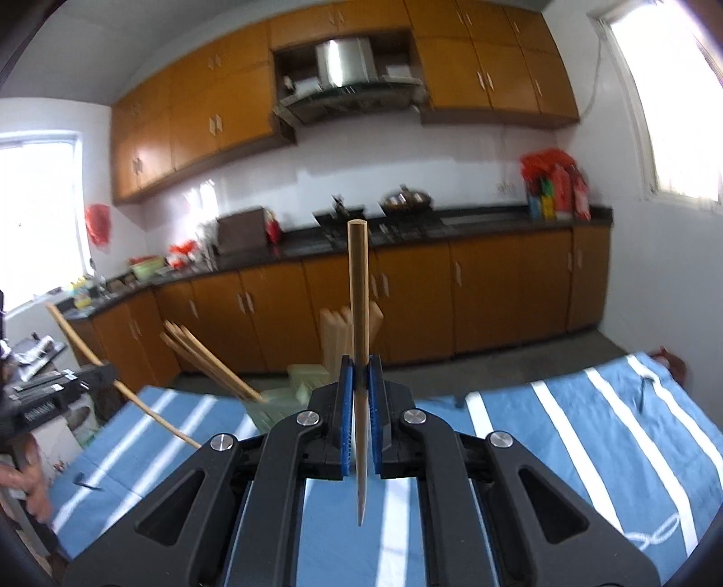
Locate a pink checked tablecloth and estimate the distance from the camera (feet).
not visible
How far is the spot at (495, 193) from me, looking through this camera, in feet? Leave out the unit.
5.6
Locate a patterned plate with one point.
no patterned plate in this image
